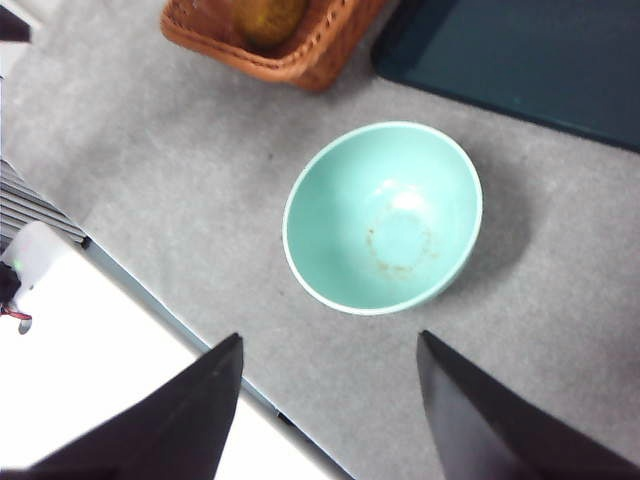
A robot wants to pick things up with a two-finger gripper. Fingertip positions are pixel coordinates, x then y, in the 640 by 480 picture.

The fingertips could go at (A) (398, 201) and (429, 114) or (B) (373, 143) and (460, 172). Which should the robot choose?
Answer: A

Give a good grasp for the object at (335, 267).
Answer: [[392, 238], [409, 363]]

